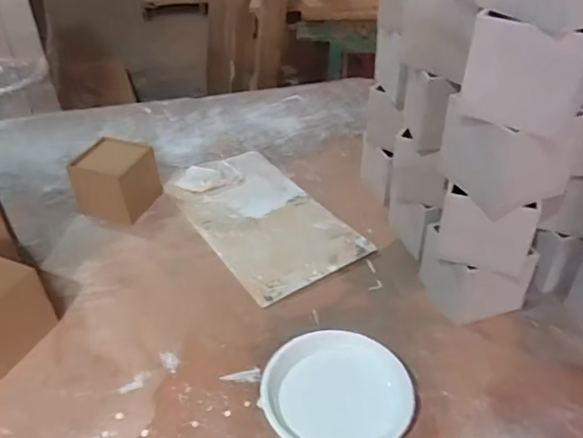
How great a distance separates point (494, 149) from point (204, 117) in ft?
2.731

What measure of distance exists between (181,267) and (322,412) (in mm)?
365

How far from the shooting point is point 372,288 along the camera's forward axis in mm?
813

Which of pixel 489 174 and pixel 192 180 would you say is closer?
pixel 489 174

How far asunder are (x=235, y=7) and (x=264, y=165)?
1283 mm

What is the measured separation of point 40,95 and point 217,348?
5.565 ft

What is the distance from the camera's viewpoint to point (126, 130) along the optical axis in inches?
47.54

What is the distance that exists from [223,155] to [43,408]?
2.115ft

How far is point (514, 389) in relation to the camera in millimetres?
664

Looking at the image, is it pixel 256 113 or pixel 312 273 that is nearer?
pixel 312 273

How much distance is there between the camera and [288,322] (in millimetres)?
757

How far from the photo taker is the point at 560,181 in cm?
61.9

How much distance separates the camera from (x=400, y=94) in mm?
834

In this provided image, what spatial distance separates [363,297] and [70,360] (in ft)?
1.409

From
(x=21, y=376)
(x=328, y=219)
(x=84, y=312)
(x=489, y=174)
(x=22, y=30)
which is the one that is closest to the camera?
(x=489, y=174)

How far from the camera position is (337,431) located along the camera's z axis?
561 millimetres

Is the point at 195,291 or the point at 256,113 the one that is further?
the point at 256,113

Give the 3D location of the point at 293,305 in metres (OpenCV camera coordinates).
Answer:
(0.003, 0.131, 0.778)

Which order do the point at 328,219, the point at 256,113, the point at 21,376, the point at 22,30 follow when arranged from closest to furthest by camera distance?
1. the point at 21,376
2. the point at 328,219
3. the point at 256,113
4. the point at 22,30

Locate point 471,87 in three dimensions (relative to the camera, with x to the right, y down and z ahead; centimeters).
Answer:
(19.7, -14.4, 56.4)

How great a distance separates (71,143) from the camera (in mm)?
1173

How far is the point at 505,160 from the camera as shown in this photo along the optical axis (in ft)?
1.929

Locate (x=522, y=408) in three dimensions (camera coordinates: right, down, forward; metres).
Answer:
(0.287, 0.235, 0.640)
